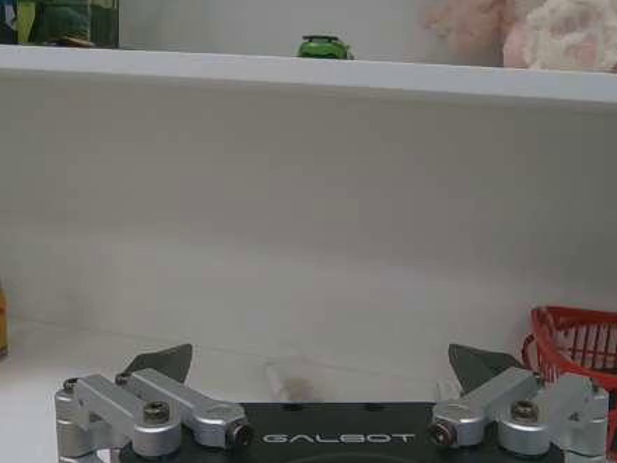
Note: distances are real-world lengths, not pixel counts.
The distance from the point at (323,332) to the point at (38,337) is 0.370 meters.
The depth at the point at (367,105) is 0.615 meters.
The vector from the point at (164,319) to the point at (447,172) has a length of 0.399 meters.
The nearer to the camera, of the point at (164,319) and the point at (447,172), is the point at (447,172).
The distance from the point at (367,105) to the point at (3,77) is 0.465 meters.
